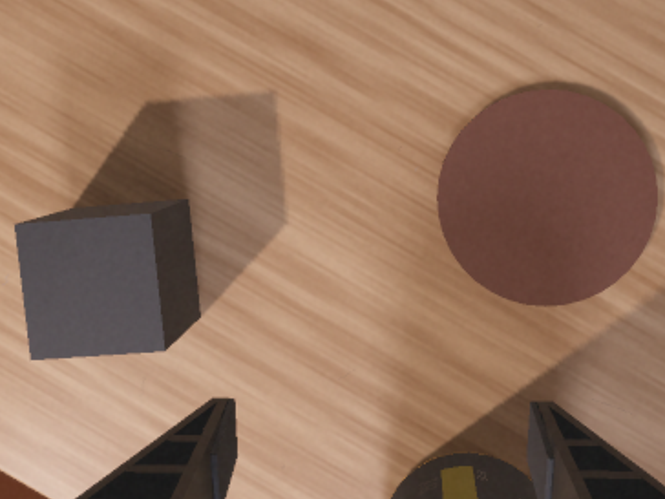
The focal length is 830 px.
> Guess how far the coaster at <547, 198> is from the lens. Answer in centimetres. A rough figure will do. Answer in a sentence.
The z-distance from the camera to the coaster at <547, 198> is 34 cm.
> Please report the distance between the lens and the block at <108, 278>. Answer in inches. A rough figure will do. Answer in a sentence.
The range from the camera to the block at <108, 278> is 12 in.
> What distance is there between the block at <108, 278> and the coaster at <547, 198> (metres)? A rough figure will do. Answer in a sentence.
The vector from the block at <108, 278> to the coaster at <547, 198> has a length of 0.18 m.
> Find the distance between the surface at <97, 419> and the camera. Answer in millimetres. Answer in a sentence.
The estimated depth of the surface at <97, 419> from the camera is 382 mm.
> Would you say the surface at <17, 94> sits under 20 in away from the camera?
yep
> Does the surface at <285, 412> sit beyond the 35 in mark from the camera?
nope
